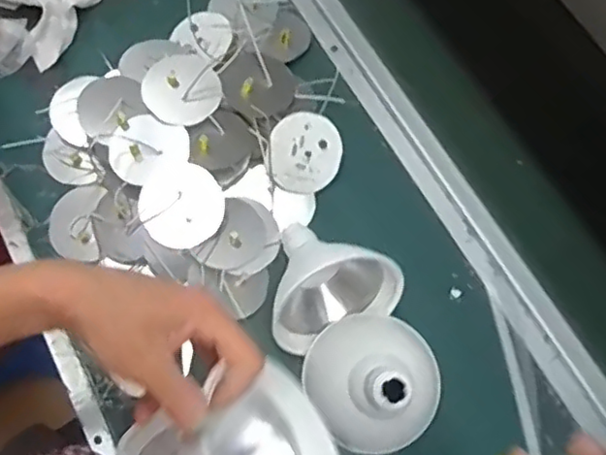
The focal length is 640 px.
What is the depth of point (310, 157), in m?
0.61
